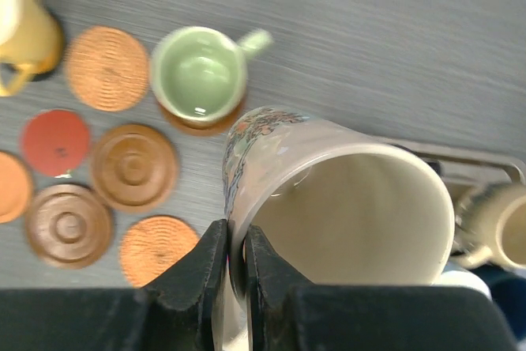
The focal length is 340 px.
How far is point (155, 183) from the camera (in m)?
0.428
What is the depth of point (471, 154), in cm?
45.0
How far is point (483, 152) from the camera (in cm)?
45.6
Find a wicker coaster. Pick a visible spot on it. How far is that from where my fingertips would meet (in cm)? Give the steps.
Where the fingertips would meet: at (235, 229), depth ≈ 14.9 cm
Wicker coaster: at (106, 59), depth ≈ 40.8 cm
Forward = object depth - fingertip depth = 40.8 - 14.9 = 25.9 cm
Right of the fingertips ≈ -16.0 cm
Down from the fingertips ≈ -17.4 cm
Straight-line distance = sqrt(forward^2 + right^2 + down^2) = sqrt(25.9^2 + (-16.0)^2 + (-17.4)^2) = 35.1 cm
